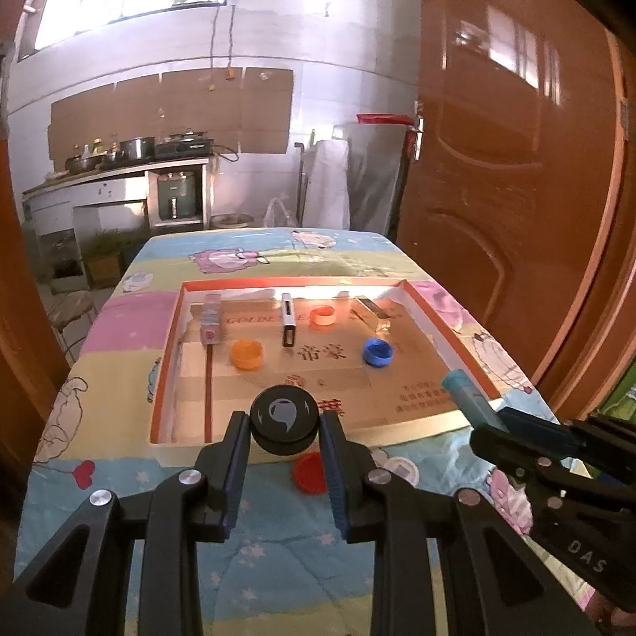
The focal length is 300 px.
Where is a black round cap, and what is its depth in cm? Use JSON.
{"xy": [285, 417], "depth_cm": 12.0}
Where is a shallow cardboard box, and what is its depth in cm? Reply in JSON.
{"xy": [172, 343], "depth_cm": 27.2}
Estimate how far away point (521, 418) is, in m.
0.128
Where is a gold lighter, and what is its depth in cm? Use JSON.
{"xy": [370, 311], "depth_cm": 33.9}
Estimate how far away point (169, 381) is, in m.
0.246
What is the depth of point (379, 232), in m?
1.366
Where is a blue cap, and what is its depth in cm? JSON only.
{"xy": [378, 351], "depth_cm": 29.7}
